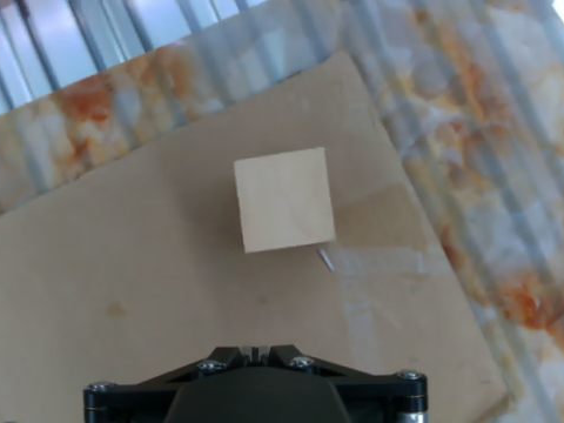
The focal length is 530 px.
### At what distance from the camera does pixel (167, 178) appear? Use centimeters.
40.7

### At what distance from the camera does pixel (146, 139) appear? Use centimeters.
41.3

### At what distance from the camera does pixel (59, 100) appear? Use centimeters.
41.7

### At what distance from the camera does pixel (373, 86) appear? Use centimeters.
41.1

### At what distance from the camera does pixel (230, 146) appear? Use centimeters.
40.7

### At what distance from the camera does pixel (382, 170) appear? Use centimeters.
40.1

